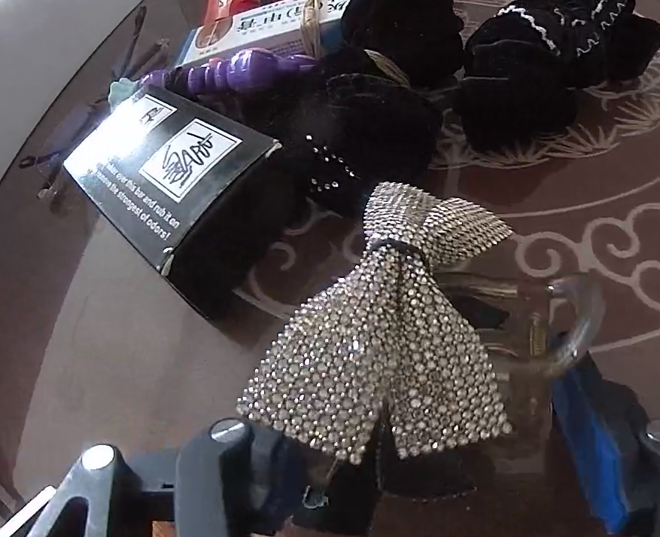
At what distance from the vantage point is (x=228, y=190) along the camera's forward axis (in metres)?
0.140

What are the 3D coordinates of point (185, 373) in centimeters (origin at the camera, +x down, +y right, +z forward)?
(3.6, -5.1, 15.3)

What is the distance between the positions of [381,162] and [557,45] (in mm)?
74

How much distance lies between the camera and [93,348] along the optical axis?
17.0 cm

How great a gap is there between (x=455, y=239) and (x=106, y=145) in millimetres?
150

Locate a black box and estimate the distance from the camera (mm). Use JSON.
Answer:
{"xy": [169, 172], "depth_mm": 152}

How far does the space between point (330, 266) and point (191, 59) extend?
142 millimetres

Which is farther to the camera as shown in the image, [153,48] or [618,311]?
[153,48]

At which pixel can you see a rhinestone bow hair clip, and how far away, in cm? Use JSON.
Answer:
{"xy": [380, 360], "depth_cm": 9.0}

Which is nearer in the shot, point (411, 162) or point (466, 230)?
point (466, 230)

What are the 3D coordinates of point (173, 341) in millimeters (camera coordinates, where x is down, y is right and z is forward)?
(27, -58, 161)

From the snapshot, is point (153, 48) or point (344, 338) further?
point (153, 48)

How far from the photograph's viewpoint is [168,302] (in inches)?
6.69

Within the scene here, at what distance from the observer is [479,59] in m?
0.142

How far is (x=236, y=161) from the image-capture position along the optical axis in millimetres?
145

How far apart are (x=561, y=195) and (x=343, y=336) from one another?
0.101 meters

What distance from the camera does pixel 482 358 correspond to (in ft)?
0.292

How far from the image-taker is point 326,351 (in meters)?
0.092

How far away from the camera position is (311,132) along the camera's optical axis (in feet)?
0.493
